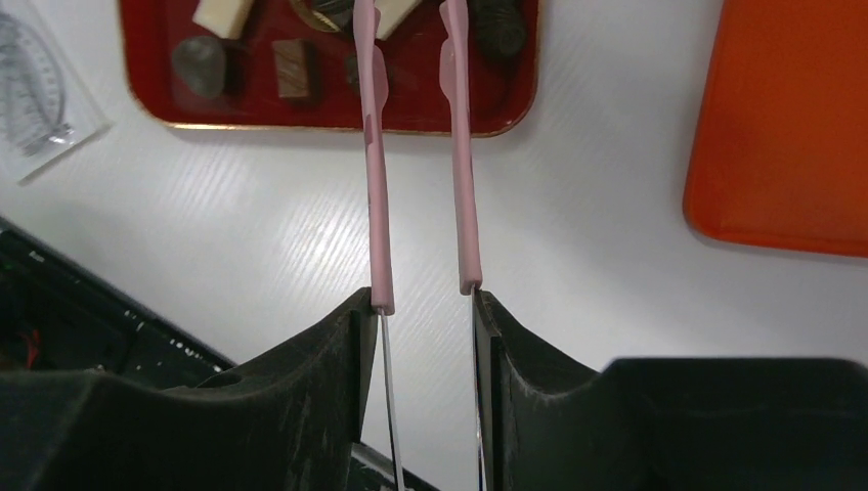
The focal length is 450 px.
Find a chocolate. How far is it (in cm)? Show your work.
Location: (294, 50)
Endpoints: (292, 40), (299, 104)
Size in pixels = sqrt((299 - 292)^2 + (104 - 40)^2) = 64 px
Physical size: about 3.5 cm
Depth = focal length * physical size / size in pixels = 450 * 3.5 / 64 = 24.6 cm
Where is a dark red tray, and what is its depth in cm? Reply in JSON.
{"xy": [158, 25], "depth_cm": 26.3}
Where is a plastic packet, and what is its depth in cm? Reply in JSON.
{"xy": [52, 117], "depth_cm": 28.5}
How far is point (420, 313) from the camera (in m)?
0.297
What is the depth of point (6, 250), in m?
0.306
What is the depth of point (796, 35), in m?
0.241
